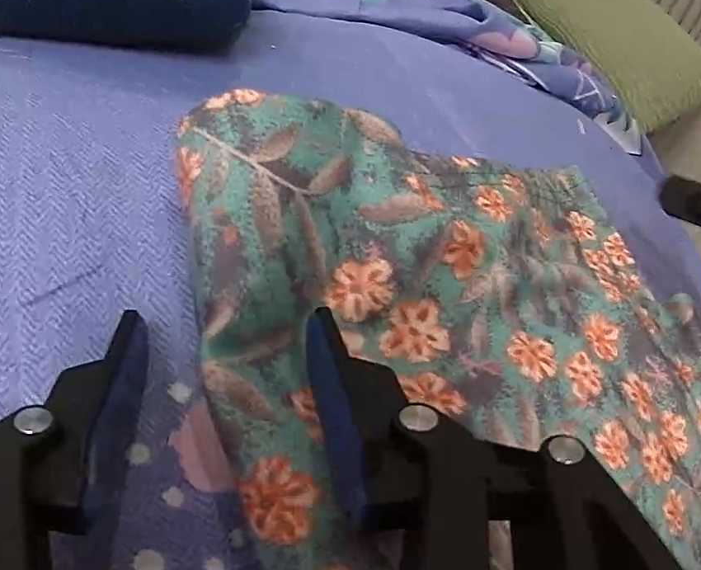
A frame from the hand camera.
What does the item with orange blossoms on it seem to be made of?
Soft woven fabric
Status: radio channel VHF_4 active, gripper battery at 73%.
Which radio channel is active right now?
The active radio channel is VHF_4.
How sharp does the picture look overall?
Somewhat soft and grainy
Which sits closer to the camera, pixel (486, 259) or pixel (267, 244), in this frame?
pixel (267, 244)
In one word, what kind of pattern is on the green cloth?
Floral
